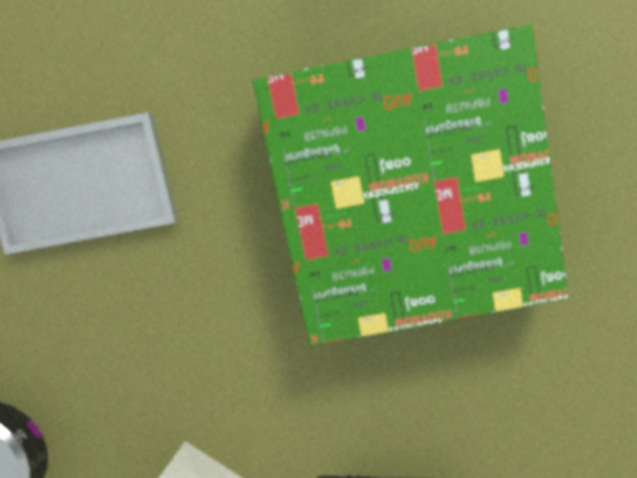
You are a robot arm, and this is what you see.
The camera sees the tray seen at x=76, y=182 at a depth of 18 inches.
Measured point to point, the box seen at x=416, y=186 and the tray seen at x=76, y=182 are 9 inches apart.
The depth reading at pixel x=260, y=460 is 18 inches.
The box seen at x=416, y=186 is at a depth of 15 inches.
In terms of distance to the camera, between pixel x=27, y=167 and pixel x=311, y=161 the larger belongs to pixel x=27, y=167.
